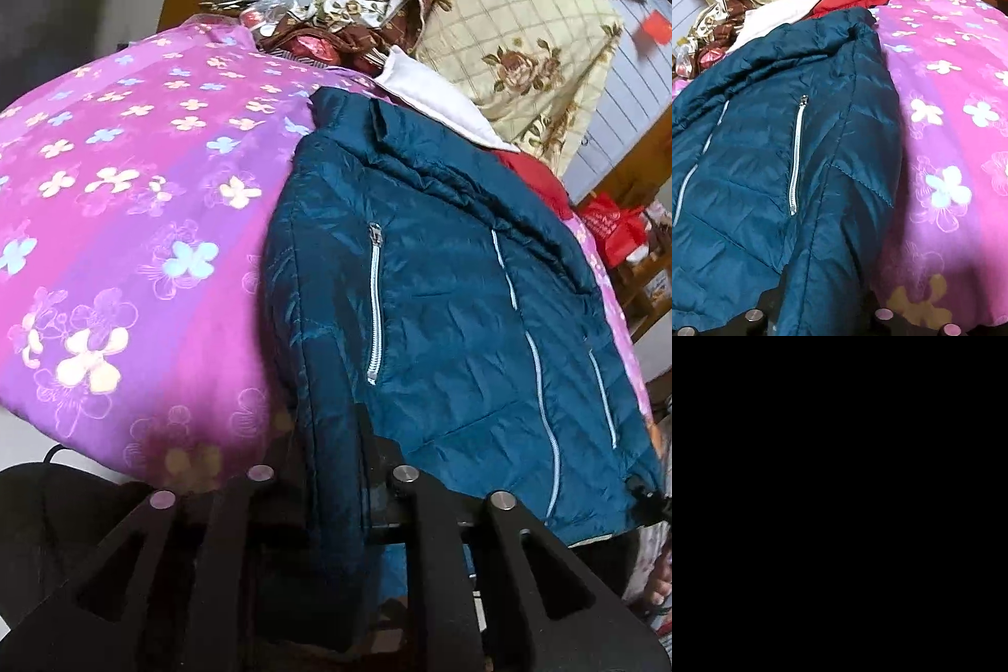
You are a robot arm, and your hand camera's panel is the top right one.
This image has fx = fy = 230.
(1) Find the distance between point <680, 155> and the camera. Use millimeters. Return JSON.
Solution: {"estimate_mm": 325}
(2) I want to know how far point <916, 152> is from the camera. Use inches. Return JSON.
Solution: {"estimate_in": 8.8}
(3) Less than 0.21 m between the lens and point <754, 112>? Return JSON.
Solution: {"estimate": false}
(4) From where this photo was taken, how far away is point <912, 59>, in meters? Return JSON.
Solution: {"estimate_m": 0.308}
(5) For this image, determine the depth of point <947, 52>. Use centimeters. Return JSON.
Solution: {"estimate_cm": 30.2}
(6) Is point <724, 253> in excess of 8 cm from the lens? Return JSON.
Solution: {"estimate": true}
